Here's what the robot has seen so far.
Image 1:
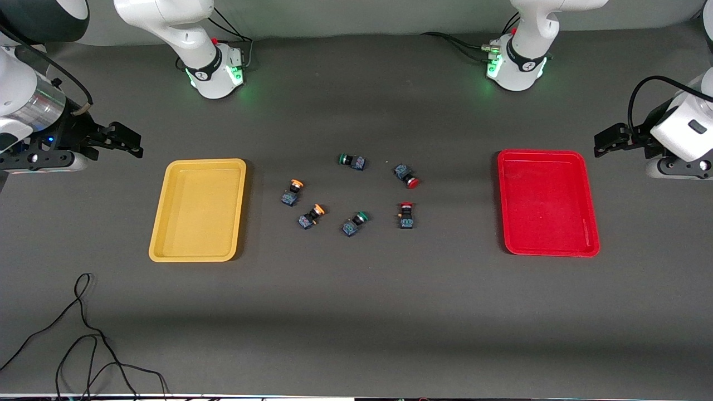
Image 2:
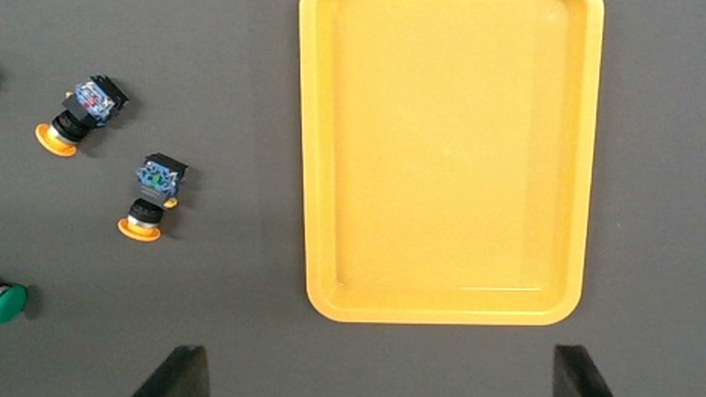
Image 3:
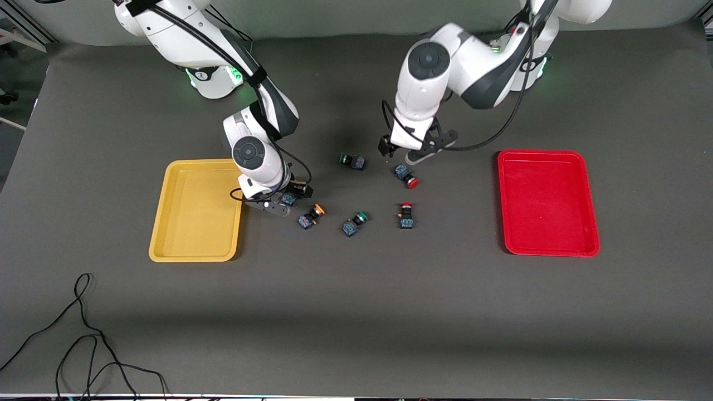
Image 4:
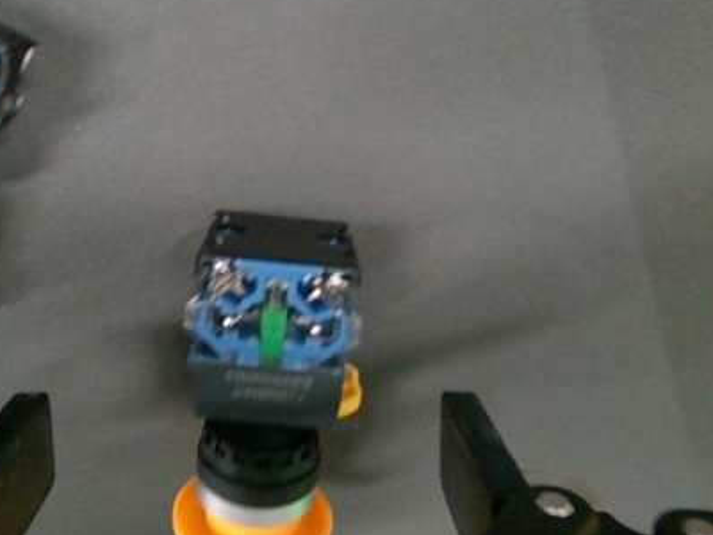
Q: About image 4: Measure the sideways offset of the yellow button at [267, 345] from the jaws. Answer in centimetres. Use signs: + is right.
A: 0.9
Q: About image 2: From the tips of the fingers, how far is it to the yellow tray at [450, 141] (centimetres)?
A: 40.8
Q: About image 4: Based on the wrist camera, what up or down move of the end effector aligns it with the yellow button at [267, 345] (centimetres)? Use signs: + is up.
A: 2.4
